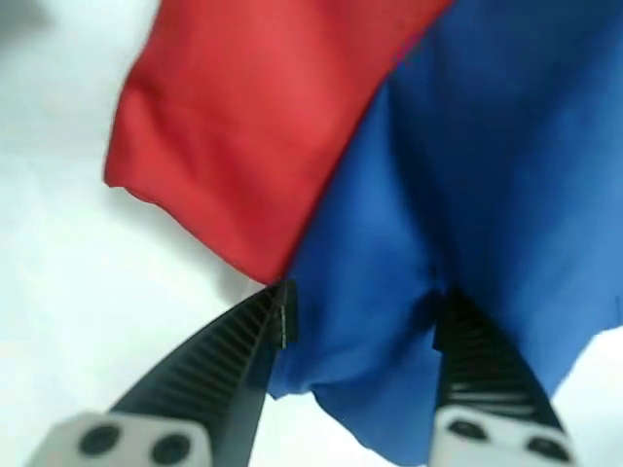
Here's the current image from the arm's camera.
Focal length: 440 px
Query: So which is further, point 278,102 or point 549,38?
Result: Point 278,102
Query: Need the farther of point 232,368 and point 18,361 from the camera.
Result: Point 18,361
